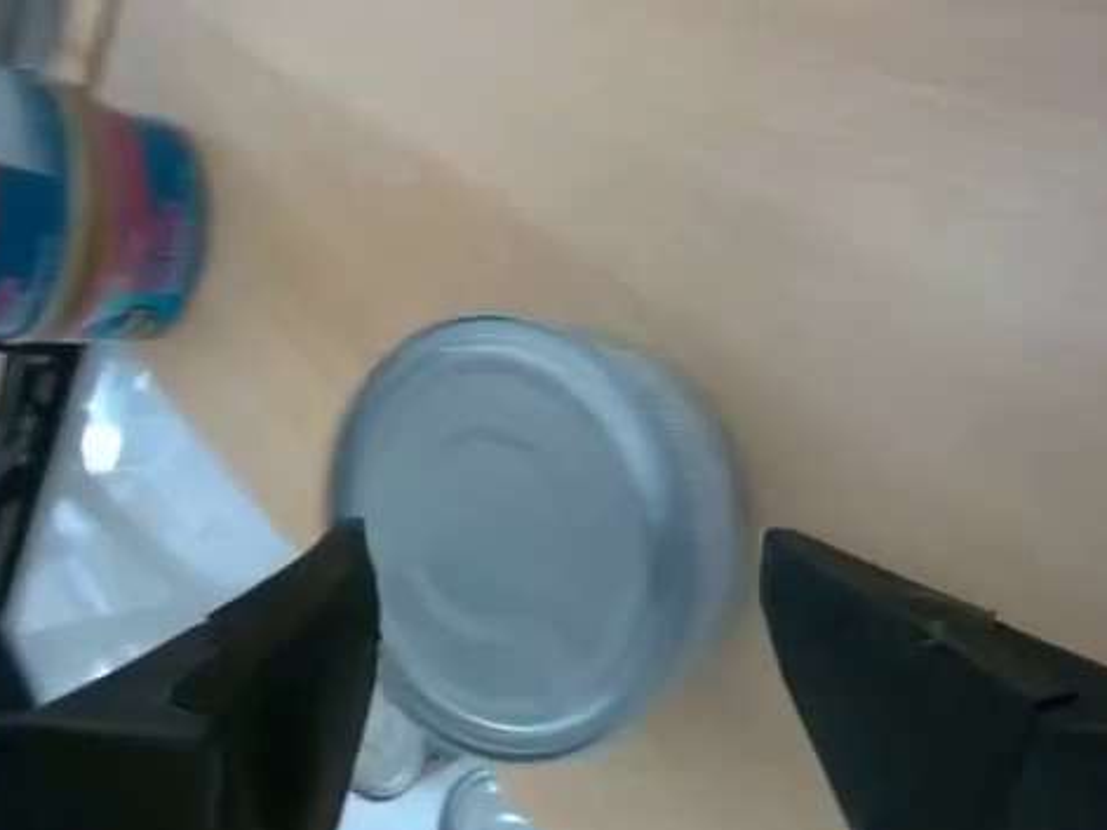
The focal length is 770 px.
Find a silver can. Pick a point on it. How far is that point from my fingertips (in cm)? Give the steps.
Where the fingertips would meet: at (581, 558), depth ≈ 10.9 cm
Silver can: at (534, 565), depth ≈ 12.8 cm
Ahead = object depth - fingertip depth = 12.8 - 10.9 = 1.9 cm
Right of the fingertips ≈ -0.6 cm
Down from the fingertips ≈ 0.4 cm
Straight-line distance = sqrt(ahead^2 + right^2 + down^2) = sqrt(1.9^2 + (-0.6)^2 + 0.4^2) = 2.0 cm
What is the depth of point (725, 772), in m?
0.153
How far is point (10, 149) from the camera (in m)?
0.201
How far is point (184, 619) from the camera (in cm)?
52.9
